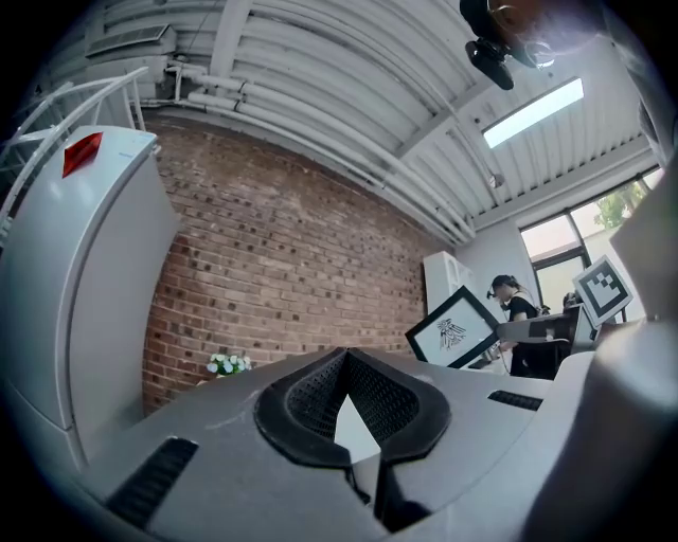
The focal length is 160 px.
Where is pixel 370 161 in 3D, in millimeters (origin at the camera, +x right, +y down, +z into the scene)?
(245, -983, 1269)

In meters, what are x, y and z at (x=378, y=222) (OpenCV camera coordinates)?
(0.354, -0.474, 1.531)

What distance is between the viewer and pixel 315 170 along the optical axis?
1.279 metres

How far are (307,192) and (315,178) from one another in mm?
195

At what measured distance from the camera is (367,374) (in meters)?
0.082

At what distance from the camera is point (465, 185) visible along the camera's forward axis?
1682 mm

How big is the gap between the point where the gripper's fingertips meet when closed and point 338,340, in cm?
98.0

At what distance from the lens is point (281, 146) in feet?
3.799

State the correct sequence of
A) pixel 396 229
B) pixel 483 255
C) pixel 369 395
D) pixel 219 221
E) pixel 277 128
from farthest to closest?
pixel 483 255, pixel 396 229, pixel 277 128, pixel 219 221, pixel 369 395

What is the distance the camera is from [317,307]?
98.8cm

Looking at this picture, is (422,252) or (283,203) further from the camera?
(422,252)

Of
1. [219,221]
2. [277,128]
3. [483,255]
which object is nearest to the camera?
[219,221]

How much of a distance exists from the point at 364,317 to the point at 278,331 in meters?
0.620

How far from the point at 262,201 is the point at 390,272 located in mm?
1182

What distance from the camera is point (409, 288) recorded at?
1.516 m

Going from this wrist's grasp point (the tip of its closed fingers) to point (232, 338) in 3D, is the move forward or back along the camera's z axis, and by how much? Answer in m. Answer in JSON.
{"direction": "forward", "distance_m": 0.584}

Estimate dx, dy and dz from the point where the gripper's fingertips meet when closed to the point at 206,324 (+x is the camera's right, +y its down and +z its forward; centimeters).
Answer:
(-69.7, 21.9, 53.1)

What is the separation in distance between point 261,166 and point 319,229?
0.673 meters

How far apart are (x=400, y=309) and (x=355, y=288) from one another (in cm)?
52.5

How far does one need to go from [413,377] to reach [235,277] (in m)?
0.945

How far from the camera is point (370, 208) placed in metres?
1.525

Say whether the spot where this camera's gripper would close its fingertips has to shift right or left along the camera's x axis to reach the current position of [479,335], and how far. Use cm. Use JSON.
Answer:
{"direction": "right", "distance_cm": 21.3}

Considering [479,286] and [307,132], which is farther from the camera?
[479,286]

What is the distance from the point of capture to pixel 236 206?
34.02 inches

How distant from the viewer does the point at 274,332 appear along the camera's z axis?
0.816 m

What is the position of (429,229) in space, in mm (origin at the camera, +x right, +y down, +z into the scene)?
(1267, -607, 2145)

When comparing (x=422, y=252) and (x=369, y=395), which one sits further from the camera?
(x=422, y=252)
